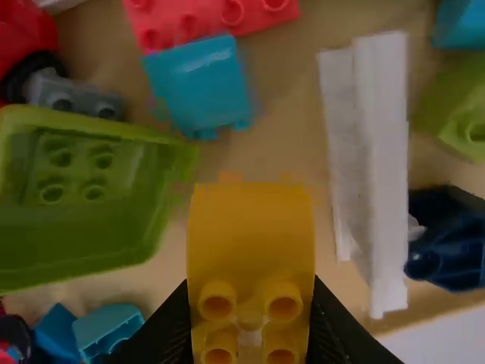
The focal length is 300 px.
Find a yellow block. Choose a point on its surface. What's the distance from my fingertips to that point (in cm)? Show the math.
Where the fingertips would meet: at (250, 292), depth ≈ 9.5 cm
Yellow block: at (250, 236), depth ≈ 7.5 cm
Ahead = object depth - fingertip depth = 7.5 - 9.5 = -2.0 cm
Right of the fingertips ≈ 0.0 cm
Down from the fingertips ≈ -2.1 cm
Straight-line distance = √(ahead² + right² + down²) = √((-2.0)² + 0.0² + (-2.1)²) = 2.9 cm
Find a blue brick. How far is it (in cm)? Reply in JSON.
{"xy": [198, 84], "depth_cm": 10.3}
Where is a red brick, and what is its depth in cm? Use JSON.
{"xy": [208, 23], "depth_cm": 10.9}
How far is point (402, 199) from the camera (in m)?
0.100
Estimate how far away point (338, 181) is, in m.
0.135
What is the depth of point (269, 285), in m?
0.075
